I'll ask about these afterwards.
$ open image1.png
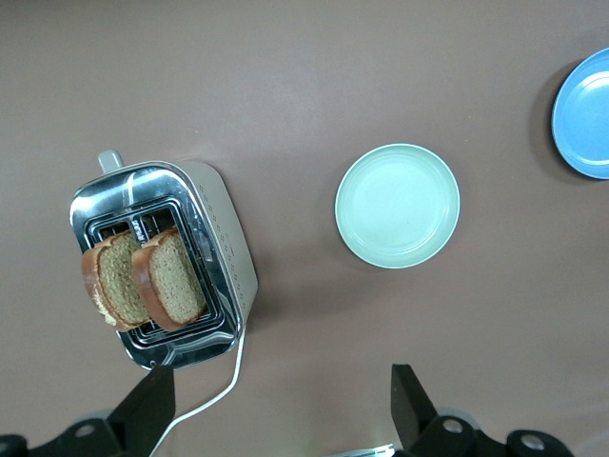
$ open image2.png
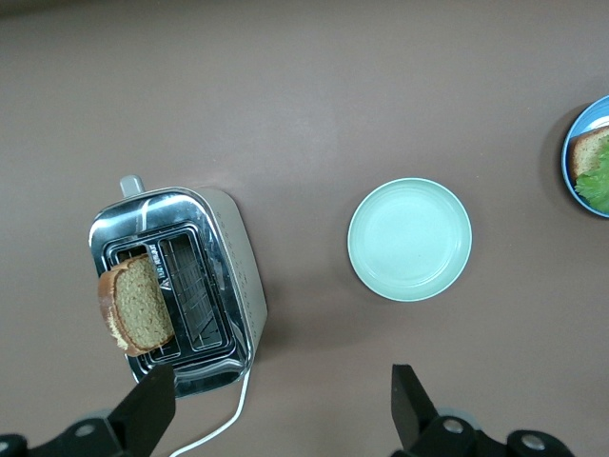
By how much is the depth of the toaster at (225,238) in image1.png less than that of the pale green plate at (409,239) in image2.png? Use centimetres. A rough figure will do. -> 13 cm
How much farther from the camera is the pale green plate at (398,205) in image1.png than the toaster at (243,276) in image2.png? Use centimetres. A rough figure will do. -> 12 cm
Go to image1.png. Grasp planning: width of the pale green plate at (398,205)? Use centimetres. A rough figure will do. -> 20 cm
